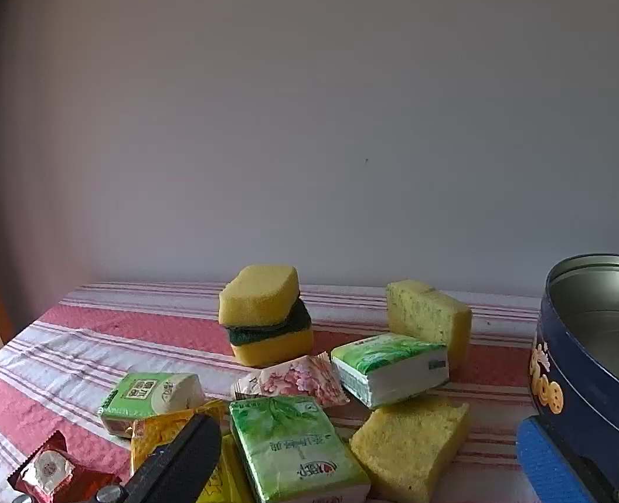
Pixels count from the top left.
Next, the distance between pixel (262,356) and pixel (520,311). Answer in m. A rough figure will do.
0.23 m.

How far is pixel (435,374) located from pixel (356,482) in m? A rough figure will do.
0.07 m.

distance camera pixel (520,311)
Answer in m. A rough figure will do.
0.28 m.

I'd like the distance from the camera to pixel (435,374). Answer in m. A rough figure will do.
0.17 m.

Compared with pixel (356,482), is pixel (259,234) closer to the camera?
No.

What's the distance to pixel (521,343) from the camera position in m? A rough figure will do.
0.24 m.

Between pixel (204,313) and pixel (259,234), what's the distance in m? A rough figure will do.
0.10 m.

